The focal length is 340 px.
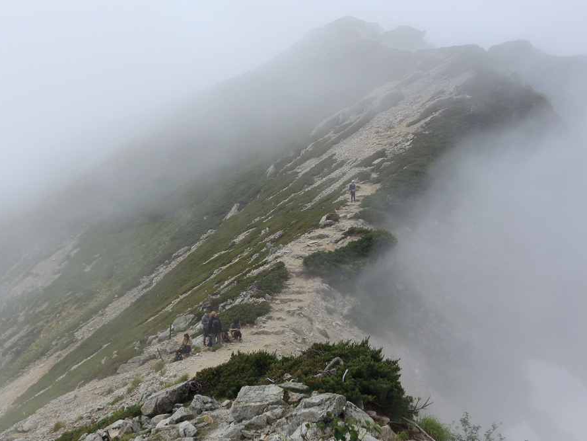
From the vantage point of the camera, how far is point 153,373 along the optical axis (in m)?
16.2

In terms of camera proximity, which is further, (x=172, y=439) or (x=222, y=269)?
(x=222, y=269)

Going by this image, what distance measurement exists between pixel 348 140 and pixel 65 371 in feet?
157

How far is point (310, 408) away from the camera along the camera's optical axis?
732cm

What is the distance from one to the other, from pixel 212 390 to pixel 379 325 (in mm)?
10675

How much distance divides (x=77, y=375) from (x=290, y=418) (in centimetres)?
2570

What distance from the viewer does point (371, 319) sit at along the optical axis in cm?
1853

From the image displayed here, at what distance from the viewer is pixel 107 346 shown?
1208 inches

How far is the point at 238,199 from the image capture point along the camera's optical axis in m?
64.9

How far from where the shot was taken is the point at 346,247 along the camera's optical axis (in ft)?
71.2

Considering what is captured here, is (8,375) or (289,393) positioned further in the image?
(8,375)

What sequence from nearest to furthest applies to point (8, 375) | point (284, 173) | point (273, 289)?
point (273, 289), point (8, 375), point (284, 173)

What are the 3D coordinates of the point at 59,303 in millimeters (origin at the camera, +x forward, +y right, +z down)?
(52348, -34874, 12435)

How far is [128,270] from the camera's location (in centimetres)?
5613

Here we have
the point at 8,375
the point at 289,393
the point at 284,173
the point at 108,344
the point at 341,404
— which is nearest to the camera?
the point at 341,404

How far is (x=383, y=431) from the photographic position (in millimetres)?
7606

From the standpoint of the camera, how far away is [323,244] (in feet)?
78.0

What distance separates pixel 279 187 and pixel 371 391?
49335mm

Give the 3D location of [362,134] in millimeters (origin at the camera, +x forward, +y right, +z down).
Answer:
(55790, 11517, -14172)

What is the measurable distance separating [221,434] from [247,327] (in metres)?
9.46

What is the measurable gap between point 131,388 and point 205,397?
26.6 ft

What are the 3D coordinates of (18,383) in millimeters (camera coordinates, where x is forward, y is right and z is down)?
(37699, -29462, 17487)
